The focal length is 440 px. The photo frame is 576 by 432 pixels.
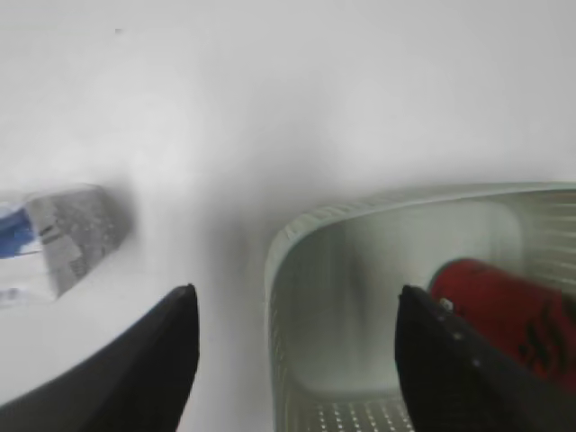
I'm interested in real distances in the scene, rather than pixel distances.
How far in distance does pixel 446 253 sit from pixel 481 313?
0.064 meters

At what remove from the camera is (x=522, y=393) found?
7.1cm

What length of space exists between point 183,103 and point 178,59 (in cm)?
2.5

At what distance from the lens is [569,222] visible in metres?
0.276

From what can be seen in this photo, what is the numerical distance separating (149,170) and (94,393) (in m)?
0.203

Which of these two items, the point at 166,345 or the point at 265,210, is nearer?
the point at 166,345

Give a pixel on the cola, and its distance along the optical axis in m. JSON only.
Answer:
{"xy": [505, 305], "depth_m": 0.229}

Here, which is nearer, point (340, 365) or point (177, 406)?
point (177, 406)

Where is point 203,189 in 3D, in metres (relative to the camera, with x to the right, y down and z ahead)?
(-0.051, -0.007, 0.267)

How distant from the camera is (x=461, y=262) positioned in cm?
29.3

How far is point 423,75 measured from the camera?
28.3cm

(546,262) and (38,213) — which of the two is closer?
(38,213)

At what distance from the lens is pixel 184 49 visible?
256 mm

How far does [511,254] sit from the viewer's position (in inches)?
11.99

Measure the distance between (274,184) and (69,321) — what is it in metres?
0.146

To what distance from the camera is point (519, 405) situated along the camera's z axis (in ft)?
0.221

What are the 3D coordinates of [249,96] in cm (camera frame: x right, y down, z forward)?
(-2.3, -6.3, 26.5)

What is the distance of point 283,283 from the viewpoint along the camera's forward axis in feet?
0.919
